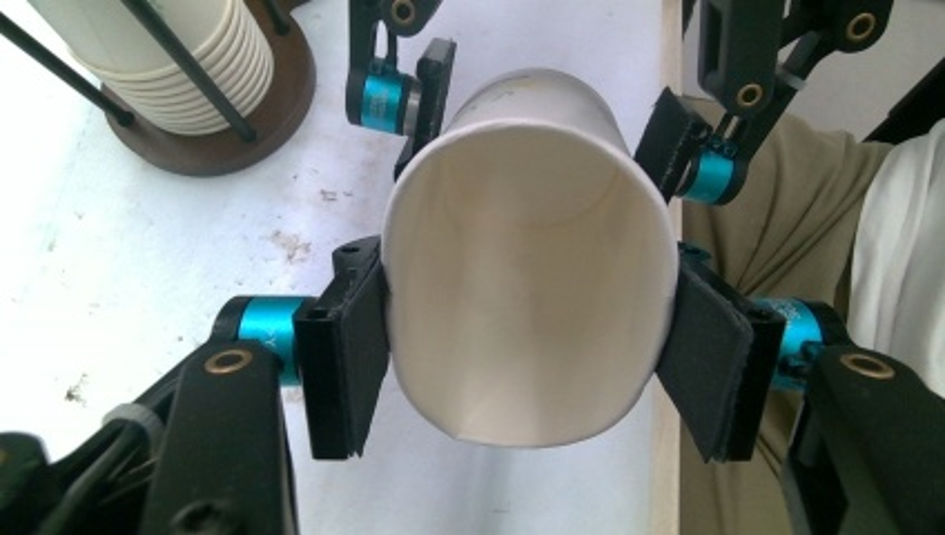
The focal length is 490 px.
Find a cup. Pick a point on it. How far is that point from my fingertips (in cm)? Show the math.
Where the fingertips would meet: pixel (514, 299), depth: about 11.4 cm
Cup: pixel (529, 259), depth: about 14.5 cm
Forward = object depth - fingertip depth = 14.5 - 11.4 = 3.1 cm
Right of the fingertips: about 0.7 cm
Down from the fingertips: about -1.0 cm
Total distance = sqrt(forward^2 + right^2 + down^2) = sqrt(3.1^2 + 0.7^2 + (-1.0)^2) = 3.3 cm
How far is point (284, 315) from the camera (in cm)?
8.3
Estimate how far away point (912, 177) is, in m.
0.306
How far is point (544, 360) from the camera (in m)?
0.115
